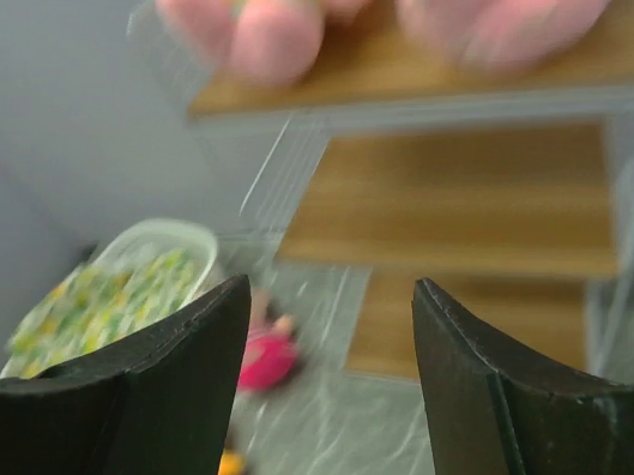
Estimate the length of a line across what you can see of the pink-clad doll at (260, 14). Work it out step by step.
True size ≈ 12.7 cm
Endpoints: (161, 14), (355, 14)
Apparent size = 355 − 161 = 194 px
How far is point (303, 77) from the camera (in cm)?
31.4
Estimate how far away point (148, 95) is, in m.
0.637
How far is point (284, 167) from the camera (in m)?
0.693
